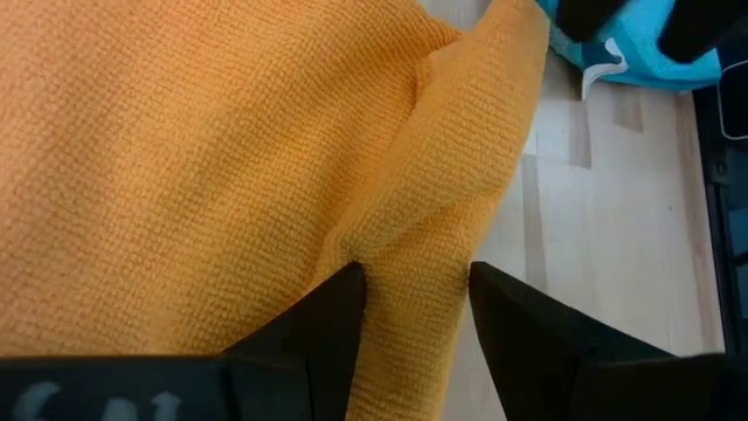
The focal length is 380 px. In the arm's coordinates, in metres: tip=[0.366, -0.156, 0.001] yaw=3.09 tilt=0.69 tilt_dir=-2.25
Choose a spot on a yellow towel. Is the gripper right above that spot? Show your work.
Yellow towel: at (253, 142)
Spot straight below the gripper: (410, 280)
Gap right in the image: about -0.044 m
Gap up in the image: about 0.041 m
Image right, in the arm's axes = (cos(yaw), sin(yaw)) = (cos(3.09), sin(3.09)) = (-0.999, 0.052)
Image up, in the arm's axes = (-sin(yaw), cos(yaw)) = (-0.052, -0.999)
Move = gap right * image right + gap up * image up = -0.044 * (-0.999, 0.052) + 0.041 * (-0.052, -0.999) = (0.042, -0.043) m
Target = tip + move = (0.366, -0.156) + (0.042, -0.043) = (0.408, -0.199) m
Length of the move = sqrt(0.042^2 + (-0.043)^2) = 0.060 m
Lined up (within 0.02 m)? 0.060 >= 0.02, so no
